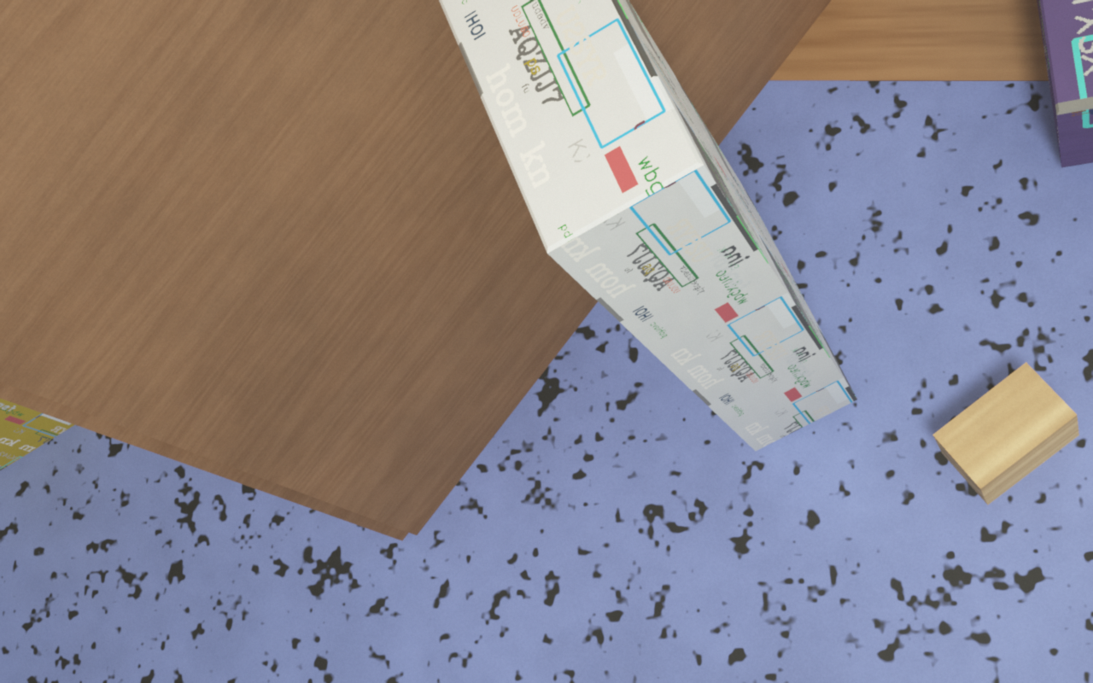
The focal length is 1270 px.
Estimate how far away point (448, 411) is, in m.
0.45
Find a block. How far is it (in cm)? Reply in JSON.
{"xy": [1008, 433], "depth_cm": 38.4}
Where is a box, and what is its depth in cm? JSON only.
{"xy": [647, 207], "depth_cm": 27.6}
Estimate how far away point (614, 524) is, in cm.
45.1
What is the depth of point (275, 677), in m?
0.48
